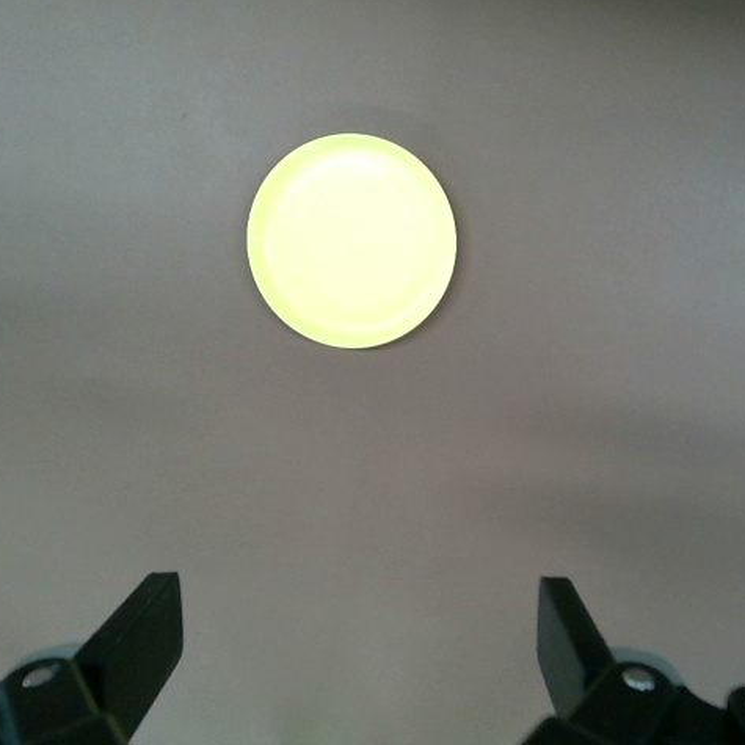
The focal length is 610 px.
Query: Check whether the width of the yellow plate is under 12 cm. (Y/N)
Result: N
